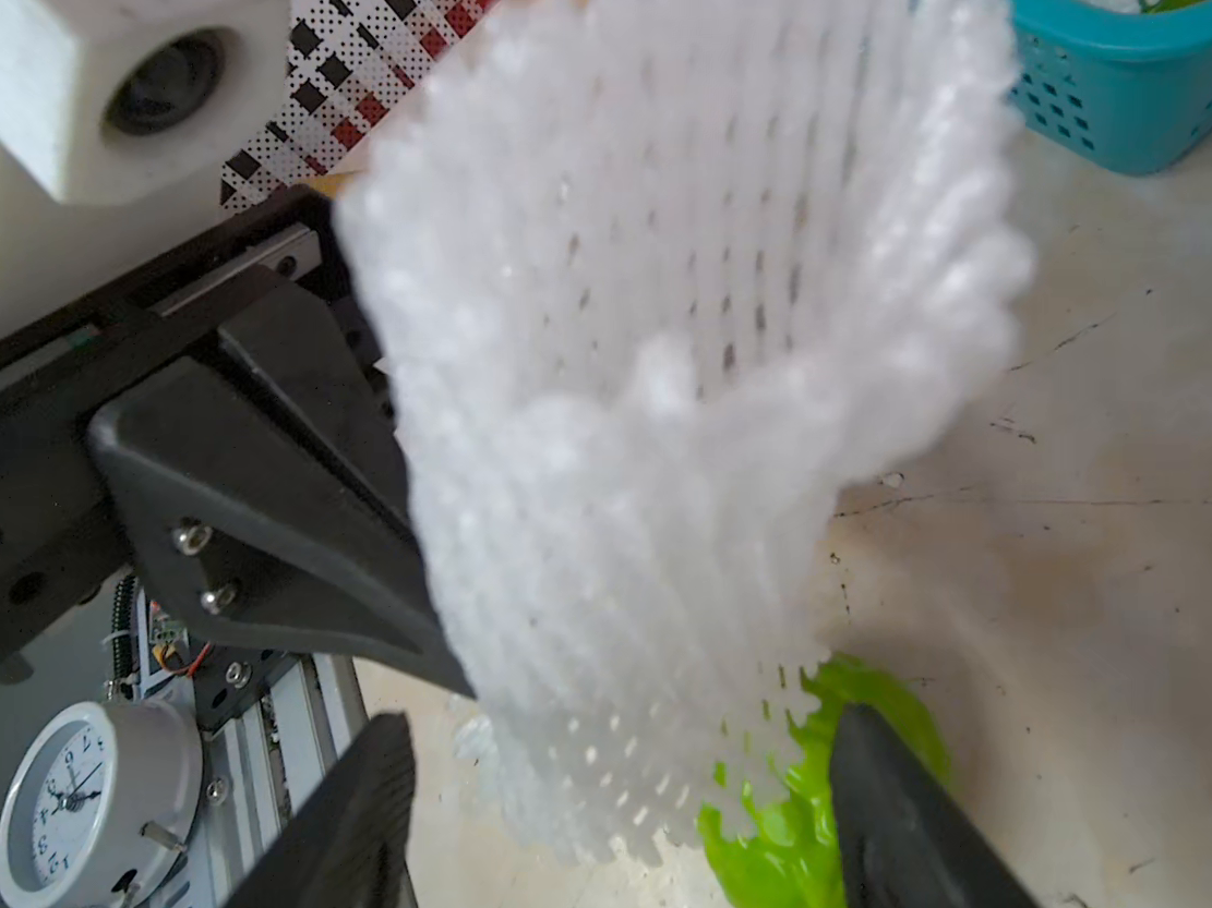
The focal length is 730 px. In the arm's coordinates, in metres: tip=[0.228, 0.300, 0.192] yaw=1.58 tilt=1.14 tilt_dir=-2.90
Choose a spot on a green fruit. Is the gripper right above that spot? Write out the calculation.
Green fruit: at (783, 878)
Where the gripper would land: (830, 835)
Error right in the picture ~ -0.014 m
Error up in the picture ~ -0.008 m
Picture right, in the arm's axes = (cos(yaw), sin(yaw)) = (cos(1.58), sin(1.58)) = (-0.009, 1.000)
Picture up, in the arm's axes = (-sin(yaw), cos(yaw)) = (-1.000, -0.009)
Move = error right * picture right + error up * picture up = -0.014 * (-0.009, 1.000) + (-0.008) * (-1.000, -0.009) = (0.008, -0.014) m
Goal = tip + move = (0.228, 0.300) + (0.008, -0.014) = (0.236, 0.286) m
Distance to move = sqrt(0.008**2 + (-0.014)**2) = 0.016 m
Lined up (within 0.02 m)? 0.016 < 0.02, so yes
